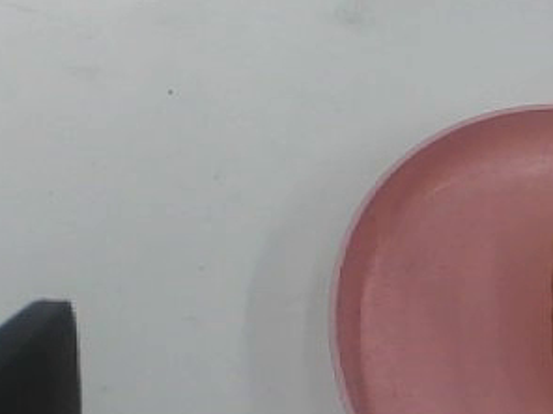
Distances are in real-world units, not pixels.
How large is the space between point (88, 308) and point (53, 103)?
4.78 inches

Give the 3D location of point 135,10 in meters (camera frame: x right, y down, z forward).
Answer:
(-0.077, -0.107, 0.507)

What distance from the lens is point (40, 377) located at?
10.5cm

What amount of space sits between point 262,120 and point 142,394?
146 mm

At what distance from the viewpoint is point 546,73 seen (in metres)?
0.460

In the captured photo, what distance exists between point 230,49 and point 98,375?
18.5 centimetres

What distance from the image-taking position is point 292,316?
391 millimetres

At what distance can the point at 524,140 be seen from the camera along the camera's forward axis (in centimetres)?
41.1

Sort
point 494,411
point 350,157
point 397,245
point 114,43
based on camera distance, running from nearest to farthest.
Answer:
point 494,411, point 397,245, point 350,157, point 114,43

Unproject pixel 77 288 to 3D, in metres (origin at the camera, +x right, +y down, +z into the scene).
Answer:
(-0.084, 0.034, 0.408)

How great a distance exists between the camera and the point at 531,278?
386 millimetres

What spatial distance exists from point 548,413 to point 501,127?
0.125 metres

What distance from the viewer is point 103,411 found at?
375mm

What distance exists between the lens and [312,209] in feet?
1.384

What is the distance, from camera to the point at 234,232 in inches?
16.45

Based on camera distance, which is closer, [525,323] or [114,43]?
[525,323]

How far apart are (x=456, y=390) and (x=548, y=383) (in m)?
0.035

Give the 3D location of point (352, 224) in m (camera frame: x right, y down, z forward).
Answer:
(0.031, 0.007, 0.381)

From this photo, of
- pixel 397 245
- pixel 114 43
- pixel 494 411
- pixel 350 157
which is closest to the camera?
pixel 494 411

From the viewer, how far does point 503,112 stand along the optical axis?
40.7 cm

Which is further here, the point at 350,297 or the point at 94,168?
the point at 94,168

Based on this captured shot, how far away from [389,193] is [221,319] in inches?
3.43

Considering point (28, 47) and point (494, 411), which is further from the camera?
point (28, 47)
